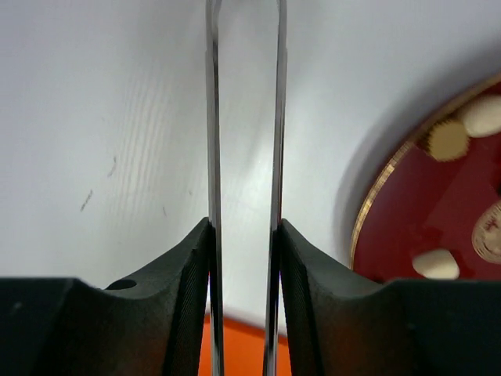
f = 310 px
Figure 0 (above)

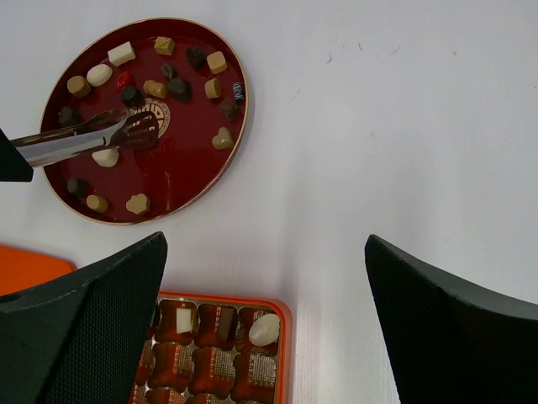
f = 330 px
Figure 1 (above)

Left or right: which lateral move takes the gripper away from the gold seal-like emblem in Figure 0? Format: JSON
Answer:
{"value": "left"}
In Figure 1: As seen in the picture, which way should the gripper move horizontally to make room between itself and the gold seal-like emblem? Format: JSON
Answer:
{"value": "right"}
